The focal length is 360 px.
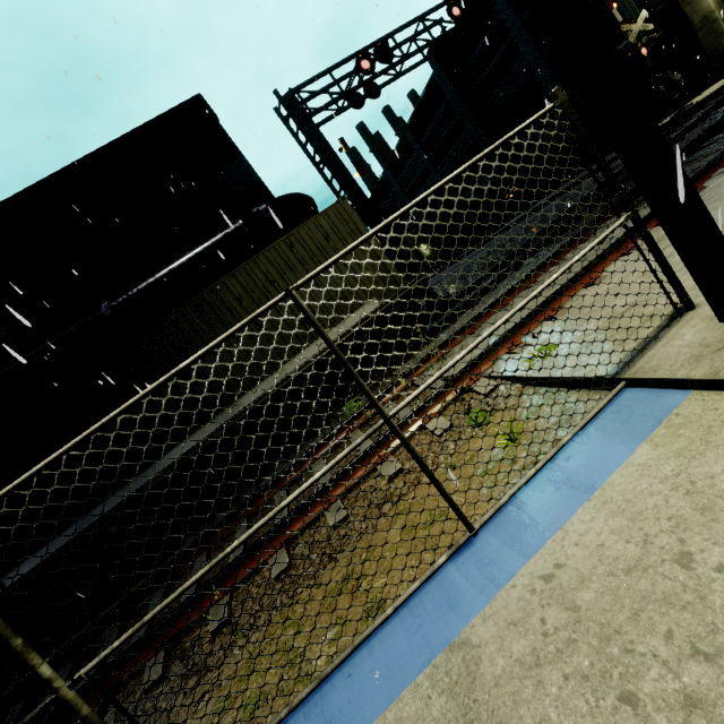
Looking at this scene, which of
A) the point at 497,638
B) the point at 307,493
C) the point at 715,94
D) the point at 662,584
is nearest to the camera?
the point at 662,584

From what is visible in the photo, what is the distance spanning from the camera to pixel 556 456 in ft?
8.79

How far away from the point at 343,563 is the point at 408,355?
20.1 ft

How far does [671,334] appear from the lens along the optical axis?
9.41ft

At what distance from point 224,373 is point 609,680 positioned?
26.0 feet

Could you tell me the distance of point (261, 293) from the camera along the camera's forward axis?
27.4 ft

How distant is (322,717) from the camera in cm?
207

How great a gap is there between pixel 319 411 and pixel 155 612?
333 inches

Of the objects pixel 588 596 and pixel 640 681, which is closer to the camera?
pixel 640 681

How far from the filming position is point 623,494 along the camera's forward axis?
6.72 feet

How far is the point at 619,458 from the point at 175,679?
4282 millimetres

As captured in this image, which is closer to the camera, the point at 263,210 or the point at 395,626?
the point at 395,626

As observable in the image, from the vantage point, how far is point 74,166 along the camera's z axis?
1155 cm

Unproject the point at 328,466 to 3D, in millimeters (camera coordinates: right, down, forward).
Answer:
(-211, 662, 2289)

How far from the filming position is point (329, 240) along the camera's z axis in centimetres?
870

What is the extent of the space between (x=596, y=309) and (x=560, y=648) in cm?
370

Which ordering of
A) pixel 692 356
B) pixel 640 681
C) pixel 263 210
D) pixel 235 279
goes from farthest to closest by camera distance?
pixel 263 210
pixel 235 279
pixel 692 356
pixel 640 681

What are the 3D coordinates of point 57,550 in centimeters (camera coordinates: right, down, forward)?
(-603, 372, 716)

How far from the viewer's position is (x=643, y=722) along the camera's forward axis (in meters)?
1.25

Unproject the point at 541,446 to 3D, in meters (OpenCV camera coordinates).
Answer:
(1.47, 0.69, 2.97)

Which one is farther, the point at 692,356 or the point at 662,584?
the point at 692,356

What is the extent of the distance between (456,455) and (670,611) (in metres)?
2.28

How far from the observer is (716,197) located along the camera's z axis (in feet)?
15.7
